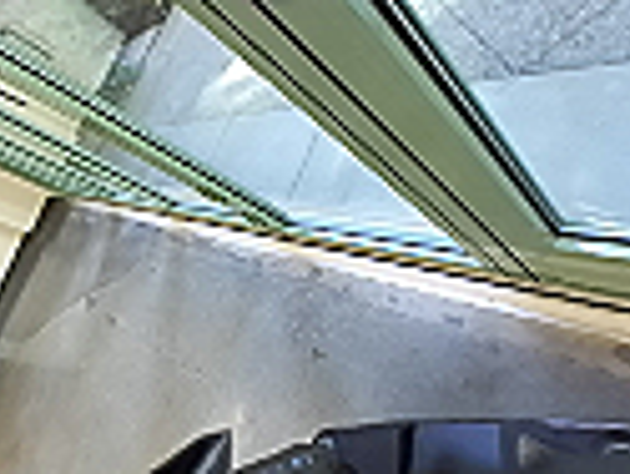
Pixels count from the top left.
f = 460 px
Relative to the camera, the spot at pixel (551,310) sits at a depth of 103 cm.
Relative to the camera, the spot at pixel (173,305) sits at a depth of 214 cm.
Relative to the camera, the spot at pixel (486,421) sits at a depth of 84 cm.
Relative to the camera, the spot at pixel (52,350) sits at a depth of 289 cm.
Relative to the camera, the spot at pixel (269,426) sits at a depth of 145 cm.
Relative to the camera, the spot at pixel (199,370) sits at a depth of 181 cm.
